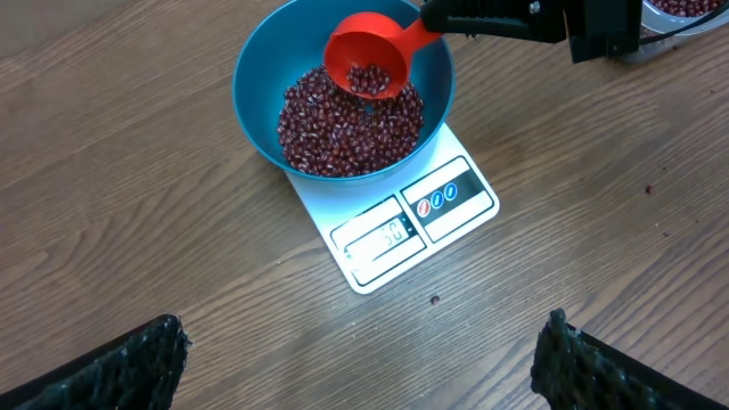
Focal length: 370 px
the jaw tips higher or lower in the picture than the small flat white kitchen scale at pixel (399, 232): lower
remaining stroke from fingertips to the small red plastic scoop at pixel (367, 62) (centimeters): 22.3
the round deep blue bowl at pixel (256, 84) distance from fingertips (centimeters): 26.3
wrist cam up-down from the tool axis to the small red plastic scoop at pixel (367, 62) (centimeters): up 4.7
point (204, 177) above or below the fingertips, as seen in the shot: above
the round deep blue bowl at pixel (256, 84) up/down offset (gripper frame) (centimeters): up 2.8
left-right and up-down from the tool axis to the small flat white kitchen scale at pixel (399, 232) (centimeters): right 2.9 / down 9.2
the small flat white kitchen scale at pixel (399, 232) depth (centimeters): 32.5
